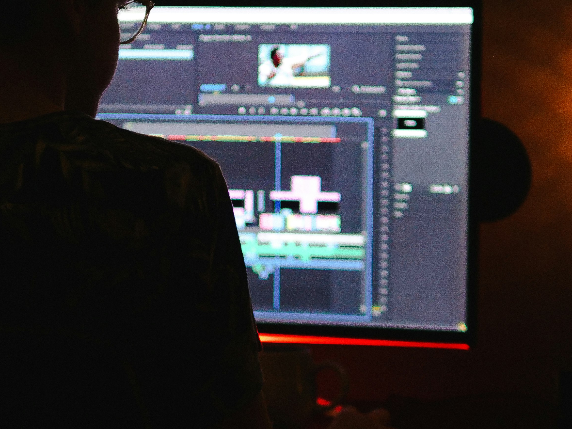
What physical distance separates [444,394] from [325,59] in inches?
23.6

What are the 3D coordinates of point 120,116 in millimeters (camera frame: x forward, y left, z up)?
(1066, 216, 129)

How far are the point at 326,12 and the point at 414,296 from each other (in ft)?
1.24

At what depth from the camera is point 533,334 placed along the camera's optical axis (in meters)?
1.31

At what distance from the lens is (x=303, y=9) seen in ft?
3.36

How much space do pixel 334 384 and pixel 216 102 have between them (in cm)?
51

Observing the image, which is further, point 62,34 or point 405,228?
point 405,228

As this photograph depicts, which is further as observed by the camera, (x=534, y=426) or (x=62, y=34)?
(x=534, y=426)

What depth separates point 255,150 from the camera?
3.43 ft

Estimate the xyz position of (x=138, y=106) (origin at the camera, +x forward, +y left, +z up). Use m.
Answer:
(1.06, 0.19, 0.14)

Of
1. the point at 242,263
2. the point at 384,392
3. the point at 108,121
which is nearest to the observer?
the point at 242,263

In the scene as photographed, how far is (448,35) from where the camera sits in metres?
1.01

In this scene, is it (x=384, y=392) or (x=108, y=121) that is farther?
(x=384, y=392)

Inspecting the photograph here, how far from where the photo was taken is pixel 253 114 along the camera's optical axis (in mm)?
1044

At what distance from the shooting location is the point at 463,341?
105 cm

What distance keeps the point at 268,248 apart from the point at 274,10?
305mm

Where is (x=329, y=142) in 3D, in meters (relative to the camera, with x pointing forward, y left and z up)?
(1.04, -0.06, 0.09)

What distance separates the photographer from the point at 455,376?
1.32 metres

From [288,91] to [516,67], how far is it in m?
0.43

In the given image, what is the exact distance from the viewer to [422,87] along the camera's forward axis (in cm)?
102

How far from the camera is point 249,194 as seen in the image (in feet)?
3.45

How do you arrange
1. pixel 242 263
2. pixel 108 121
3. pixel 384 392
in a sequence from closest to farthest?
pixel 242 263, pixel 108 121, pixel 384 392

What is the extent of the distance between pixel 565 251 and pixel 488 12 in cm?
39
